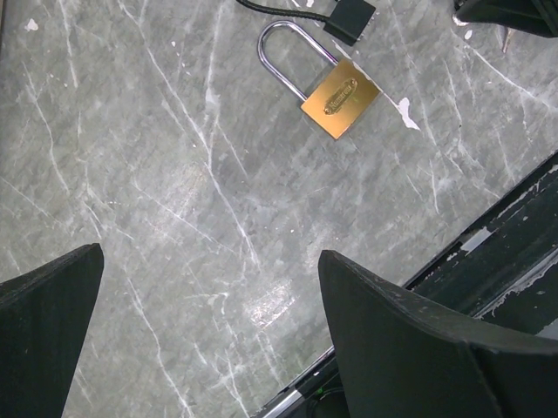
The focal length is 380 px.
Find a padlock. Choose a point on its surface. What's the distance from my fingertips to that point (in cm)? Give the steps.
Where the fingertips would meet: pixel (210, 255), depth: about 14.9 cm
Padlock: pixel (343, 96), depth: about 33.2 cm
Forward = object depth - fingertip depth = 33.2 - 14.9 = 18.3 cm
Right of the fingertips: about 11.0 cm
Down from the fingertips: about -11.9 cm
Total distance = sqrt(forward^2 + right^2 + down^2) = sqrt(18.3^2 + 11.0^2 + (-11.9)^2) = 24.4 cm
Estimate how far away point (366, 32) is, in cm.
33.5
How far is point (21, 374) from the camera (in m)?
0.09
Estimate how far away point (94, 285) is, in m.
0.14
